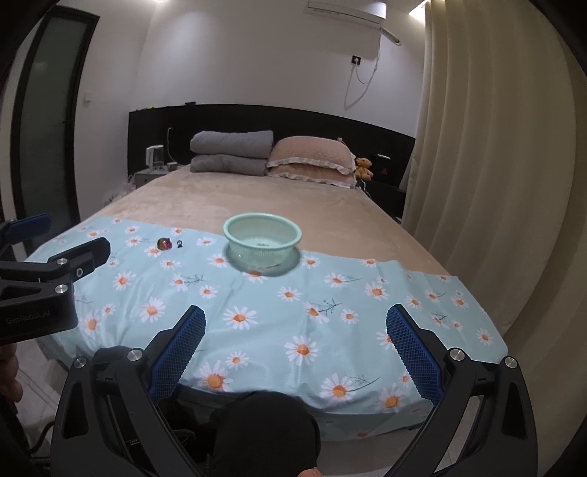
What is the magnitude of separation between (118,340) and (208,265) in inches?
11.43

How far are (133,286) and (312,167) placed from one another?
1505 millimetres

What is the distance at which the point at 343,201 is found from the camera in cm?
123.3

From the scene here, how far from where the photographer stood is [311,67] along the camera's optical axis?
1627mm

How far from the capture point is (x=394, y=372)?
12.42 inches

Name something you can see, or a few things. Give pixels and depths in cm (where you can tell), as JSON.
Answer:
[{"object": "mint-green mesh basket", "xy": [262, 240]}, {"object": "shiny red-green jewel", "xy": [164, 243], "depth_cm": 56.5}, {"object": "daisy-print cloth", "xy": [264, 312], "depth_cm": 42.2}]

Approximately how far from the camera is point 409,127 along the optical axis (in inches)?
72.62

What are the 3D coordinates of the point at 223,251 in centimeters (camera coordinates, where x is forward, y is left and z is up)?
(59.3, 18.8, -2.3)

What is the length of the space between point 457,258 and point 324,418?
1231 mm

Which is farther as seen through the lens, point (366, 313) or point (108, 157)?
point (108, 157)

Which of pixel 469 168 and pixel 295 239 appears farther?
pixel 469 168

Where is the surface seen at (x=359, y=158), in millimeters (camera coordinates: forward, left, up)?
(1946, -631, 795)

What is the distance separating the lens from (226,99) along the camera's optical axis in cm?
174.1

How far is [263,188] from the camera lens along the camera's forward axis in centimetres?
126.5

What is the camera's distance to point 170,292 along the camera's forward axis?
41.9 cm

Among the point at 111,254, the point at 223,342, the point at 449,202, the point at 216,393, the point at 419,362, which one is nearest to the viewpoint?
the point at 419,362

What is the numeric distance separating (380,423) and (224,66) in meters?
2.534

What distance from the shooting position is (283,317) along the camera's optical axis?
1.369 feet
